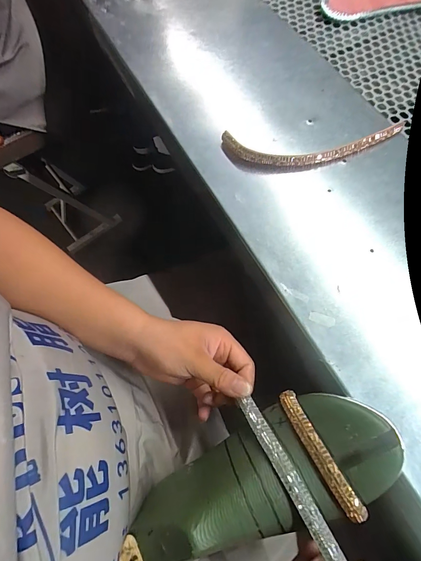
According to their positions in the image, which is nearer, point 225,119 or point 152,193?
point 225,119

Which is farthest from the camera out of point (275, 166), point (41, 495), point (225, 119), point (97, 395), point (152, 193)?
point (152, 193)

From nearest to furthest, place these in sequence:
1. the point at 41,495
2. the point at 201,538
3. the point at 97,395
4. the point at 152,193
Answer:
the point at 41,495 < the point at 201,538 < the point at 97,395 < the point at 152,193

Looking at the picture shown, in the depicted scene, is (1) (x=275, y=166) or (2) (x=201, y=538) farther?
(1) (x=275, y=166)

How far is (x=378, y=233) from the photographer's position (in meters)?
0.314

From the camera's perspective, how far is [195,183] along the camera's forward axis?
133.3 cm

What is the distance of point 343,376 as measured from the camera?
268 mm

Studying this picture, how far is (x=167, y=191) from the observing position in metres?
1.368

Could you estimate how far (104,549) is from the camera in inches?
8.50

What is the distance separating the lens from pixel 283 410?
268mm

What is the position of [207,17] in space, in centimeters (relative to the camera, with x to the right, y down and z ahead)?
(-0.4, -39.3, 46.2)

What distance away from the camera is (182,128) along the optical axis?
371 mm

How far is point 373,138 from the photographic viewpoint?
0.346 metres

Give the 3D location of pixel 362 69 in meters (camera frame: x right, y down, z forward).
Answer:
(0.215, -0.298, 0.436)

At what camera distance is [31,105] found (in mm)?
666

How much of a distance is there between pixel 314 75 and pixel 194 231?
106.6 centimetres

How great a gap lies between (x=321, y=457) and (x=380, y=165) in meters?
0.305

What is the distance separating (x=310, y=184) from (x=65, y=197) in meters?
0.883

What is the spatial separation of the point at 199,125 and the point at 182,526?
0.398 meters

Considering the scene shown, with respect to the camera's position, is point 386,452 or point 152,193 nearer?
point 386,452

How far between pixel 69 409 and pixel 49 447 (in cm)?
3.0

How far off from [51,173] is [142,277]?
0.912 metres

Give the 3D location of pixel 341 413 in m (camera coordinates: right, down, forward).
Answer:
(0.104, 0.105, 0.246)
